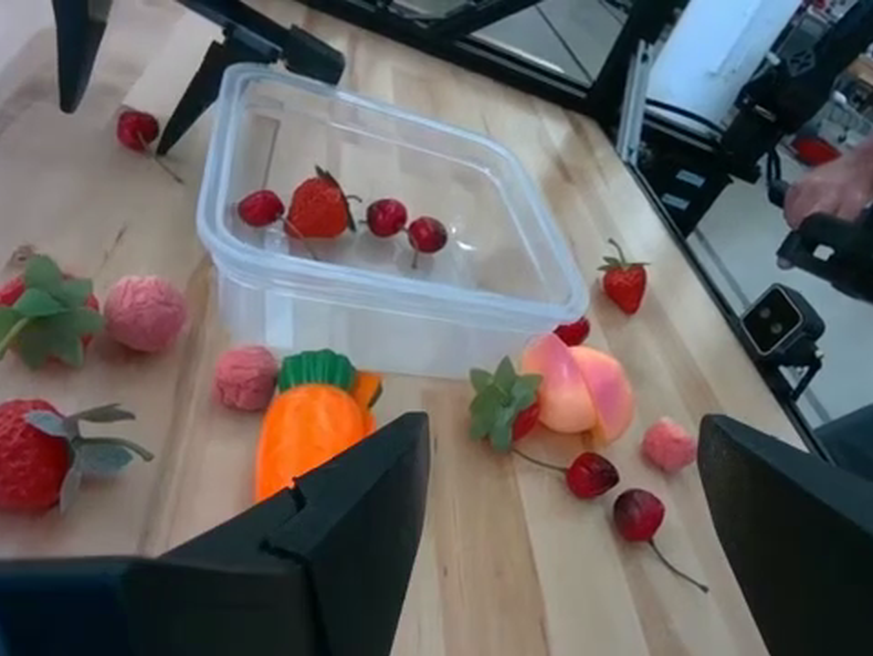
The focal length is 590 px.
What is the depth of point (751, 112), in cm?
83.3
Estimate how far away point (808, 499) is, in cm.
7.3
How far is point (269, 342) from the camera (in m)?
0.259
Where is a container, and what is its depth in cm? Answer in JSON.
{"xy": [431, 318], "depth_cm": 25.9}
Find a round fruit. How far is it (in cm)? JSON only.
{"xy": [388, 211], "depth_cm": 34.8}
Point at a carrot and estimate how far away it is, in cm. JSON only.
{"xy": [318, 419], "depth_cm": 20.5}
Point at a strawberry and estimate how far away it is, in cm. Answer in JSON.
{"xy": [15, 466], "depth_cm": 16.5}
